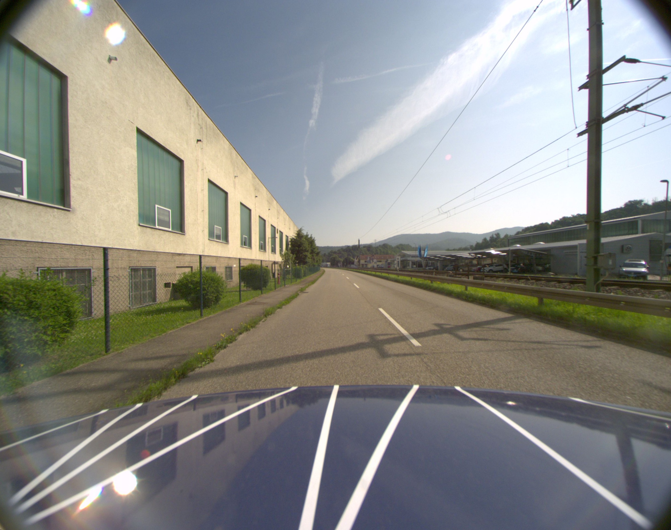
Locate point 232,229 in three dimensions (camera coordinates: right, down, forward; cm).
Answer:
(-835, -301, 1884)

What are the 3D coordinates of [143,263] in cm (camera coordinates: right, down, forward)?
(-798, -18, 970)

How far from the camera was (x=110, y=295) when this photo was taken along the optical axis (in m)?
8.26

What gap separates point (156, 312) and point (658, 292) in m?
17.5

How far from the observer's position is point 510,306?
7.61m

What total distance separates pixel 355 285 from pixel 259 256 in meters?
12.7

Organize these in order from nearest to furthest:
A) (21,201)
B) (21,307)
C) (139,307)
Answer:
(21,307) < (21,201) < (139,307)

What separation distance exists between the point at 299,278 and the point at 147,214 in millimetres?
18079

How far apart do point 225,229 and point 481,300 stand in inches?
678

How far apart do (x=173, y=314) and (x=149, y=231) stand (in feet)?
15.0

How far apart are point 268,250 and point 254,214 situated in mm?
6593

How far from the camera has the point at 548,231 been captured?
47.5 metres

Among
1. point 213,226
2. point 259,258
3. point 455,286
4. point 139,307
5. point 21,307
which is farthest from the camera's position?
point 259,258

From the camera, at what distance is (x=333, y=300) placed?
1126 centimetres

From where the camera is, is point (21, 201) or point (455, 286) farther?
point (455, 286)

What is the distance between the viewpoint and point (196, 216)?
1379 cm

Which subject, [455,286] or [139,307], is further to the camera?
[455,286]

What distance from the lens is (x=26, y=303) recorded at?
3442 millimetres

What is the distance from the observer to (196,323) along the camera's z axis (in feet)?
21.7

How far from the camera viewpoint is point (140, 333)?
5.97 m

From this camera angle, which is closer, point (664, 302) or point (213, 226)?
point (664, 302)

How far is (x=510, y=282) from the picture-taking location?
14.1m

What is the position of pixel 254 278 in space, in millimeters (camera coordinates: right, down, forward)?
(-4847, 657, 13822)
